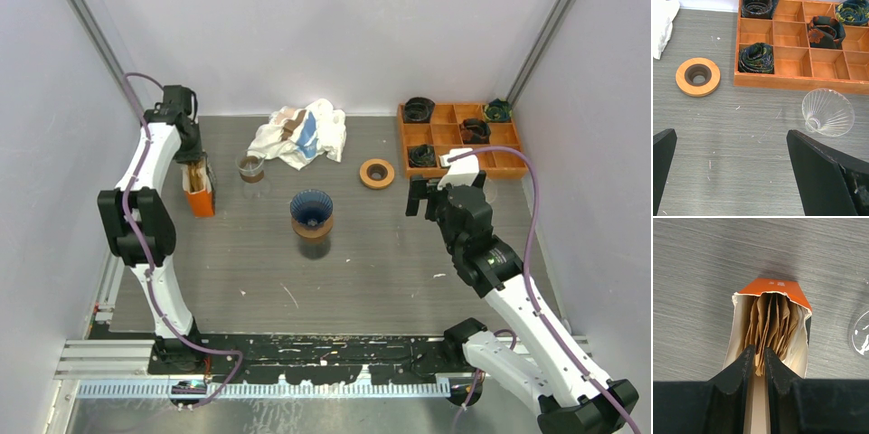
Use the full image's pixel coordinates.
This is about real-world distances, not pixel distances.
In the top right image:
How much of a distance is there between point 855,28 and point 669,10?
1.624ft

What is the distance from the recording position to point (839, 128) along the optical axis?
0.387 meters

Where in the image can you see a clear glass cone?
[827, 111]

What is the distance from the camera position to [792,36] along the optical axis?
0.546m

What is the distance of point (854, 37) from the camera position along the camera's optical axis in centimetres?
56.3

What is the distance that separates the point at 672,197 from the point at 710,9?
507 millimetres

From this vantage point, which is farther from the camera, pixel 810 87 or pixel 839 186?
pixel 810 87

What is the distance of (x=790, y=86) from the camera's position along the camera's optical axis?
0.464 metres

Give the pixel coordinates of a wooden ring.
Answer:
(698, 76)

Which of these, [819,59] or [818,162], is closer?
[818,162]

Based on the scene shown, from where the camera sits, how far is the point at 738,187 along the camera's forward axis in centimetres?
36.4

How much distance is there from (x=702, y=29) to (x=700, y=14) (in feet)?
0.195

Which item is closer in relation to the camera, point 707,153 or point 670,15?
point 707,153

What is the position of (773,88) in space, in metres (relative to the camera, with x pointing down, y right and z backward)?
(-0.045, 0.028, -0.471)

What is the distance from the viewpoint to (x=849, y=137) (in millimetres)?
451

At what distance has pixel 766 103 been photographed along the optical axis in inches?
17.79

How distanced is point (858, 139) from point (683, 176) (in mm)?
375

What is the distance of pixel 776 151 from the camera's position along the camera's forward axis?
1.337 ft

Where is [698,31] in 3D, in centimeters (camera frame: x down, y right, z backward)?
(-20.9, -17.1, -51.3)
